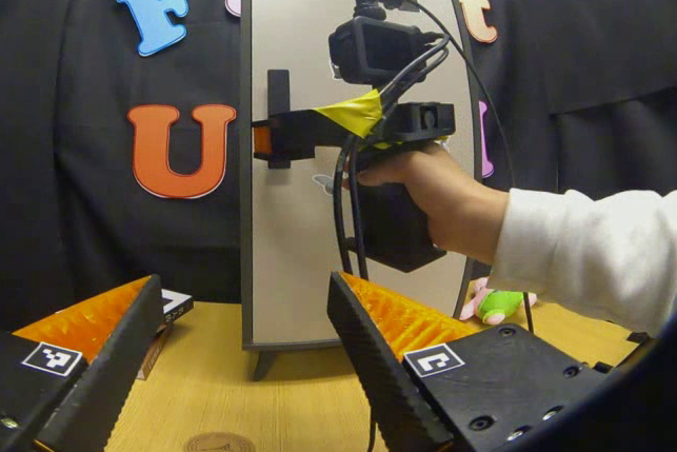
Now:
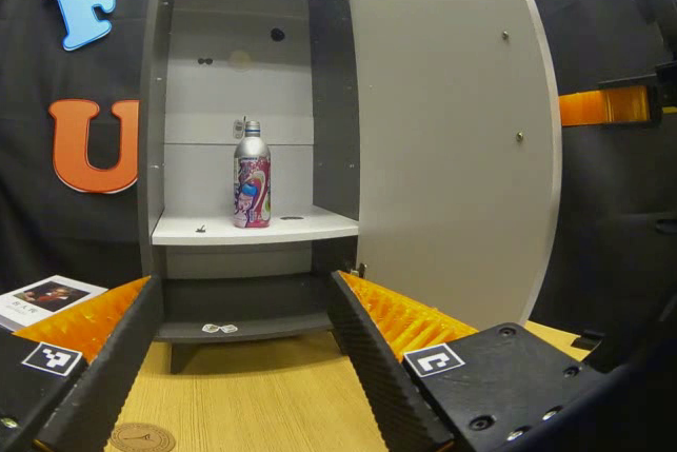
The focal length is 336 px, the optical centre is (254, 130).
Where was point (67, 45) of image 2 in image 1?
[142, 51]
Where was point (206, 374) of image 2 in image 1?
[289, 381]
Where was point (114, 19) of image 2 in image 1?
[188, 23]
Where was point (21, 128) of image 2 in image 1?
[99, 134]
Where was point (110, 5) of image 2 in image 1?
[182, 10]
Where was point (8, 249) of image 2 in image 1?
[85, 256]
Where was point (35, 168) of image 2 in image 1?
[114, 174]
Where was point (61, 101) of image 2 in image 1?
[140, 107]
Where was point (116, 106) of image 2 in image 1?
[196, 111]
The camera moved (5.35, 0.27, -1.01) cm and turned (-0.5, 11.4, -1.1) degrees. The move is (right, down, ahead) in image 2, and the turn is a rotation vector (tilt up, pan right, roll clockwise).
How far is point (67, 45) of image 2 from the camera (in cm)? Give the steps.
Match in image 1: (142, 51)
Lens distortion: too large to triangulate
Estimated depth ≈ 86.8 cm
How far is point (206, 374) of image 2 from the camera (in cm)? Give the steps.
Match in image 1: (289, 381)
Lens distortion: too large to triangulate
Estimated depth ≈ 45.9 cm
